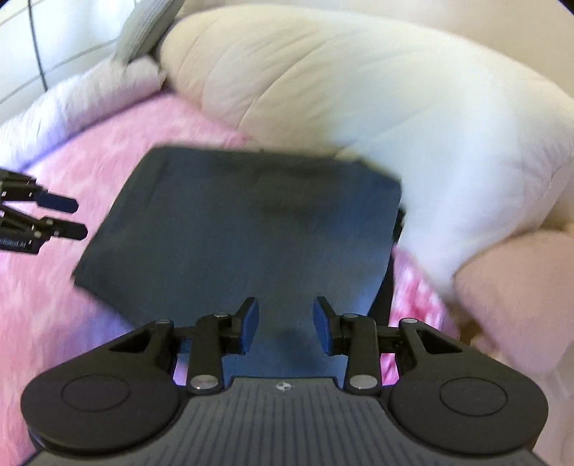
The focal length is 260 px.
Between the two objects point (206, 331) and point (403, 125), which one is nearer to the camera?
point (206, 331)

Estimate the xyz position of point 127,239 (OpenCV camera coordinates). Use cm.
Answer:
(-18.3, 0.0, 27.7)

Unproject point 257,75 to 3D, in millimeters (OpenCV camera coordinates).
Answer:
(-45, -278, 394)

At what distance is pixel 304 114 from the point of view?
1.110 ft

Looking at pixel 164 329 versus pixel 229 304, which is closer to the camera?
pixel 164 329

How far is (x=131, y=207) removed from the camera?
30.3 centimetres

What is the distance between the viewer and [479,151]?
217 mm

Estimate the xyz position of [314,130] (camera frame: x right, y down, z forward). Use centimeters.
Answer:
(4.0, -14.5, 33.5)

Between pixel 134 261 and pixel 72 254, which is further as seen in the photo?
pixel 72 254

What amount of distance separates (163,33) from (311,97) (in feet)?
2.439

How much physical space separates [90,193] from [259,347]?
1.456ft

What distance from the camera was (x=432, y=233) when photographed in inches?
11.04

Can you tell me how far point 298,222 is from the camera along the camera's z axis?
0.878ft

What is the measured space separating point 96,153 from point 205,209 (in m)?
0.465

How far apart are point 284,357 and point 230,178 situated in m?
0.203

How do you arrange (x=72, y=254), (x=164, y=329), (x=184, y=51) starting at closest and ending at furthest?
(x=164, y=329) → (x=72, y=254) → (x=184, y=51)

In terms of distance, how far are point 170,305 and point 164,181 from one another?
0.172 meters

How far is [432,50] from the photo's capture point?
22.3 centimetres

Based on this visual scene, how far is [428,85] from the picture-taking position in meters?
0.232

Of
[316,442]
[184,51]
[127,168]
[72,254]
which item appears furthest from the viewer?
[184,51]

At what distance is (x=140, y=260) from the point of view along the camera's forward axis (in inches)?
10.21

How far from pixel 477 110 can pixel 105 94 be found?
91.3 centimetres

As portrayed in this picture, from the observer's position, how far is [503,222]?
0.236 metres
